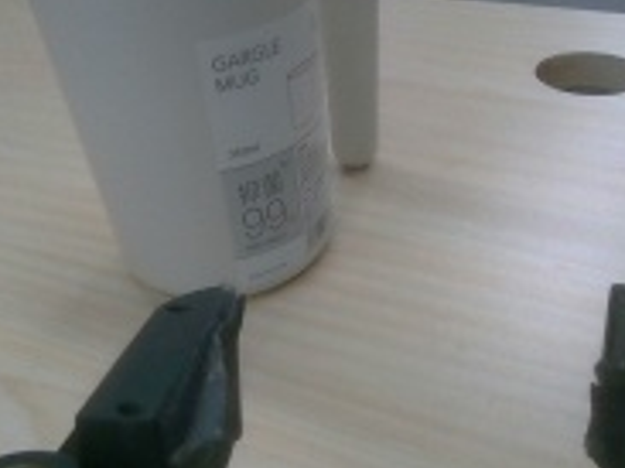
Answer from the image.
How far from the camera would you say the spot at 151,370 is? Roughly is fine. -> 8 cm
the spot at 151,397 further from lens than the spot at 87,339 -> No
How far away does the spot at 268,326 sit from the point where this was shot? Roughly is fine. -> 22 cm
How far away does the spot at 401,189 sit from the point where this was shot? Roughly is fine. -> 27 cm
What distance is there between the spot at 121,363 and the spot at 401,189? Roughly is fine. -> 20 cm
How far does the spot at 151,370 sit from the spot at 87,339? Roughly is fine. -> 15 cm
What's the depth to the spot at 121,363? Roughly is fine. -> 8 cm
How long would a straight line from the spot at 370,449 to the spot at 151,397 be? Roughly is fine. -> 12 cm
